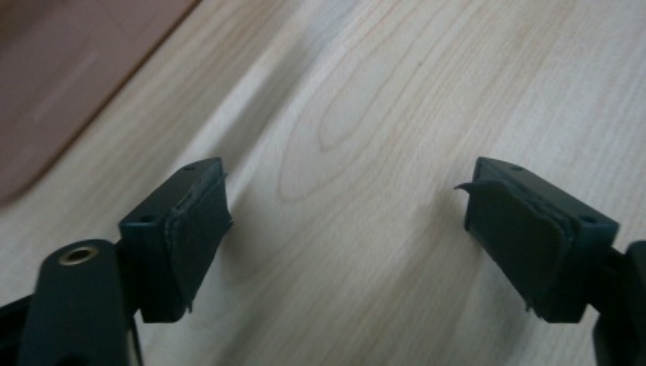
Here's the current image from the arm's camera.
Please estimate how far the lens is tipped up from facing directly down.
15°
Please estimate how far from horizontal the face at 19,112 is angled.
86°
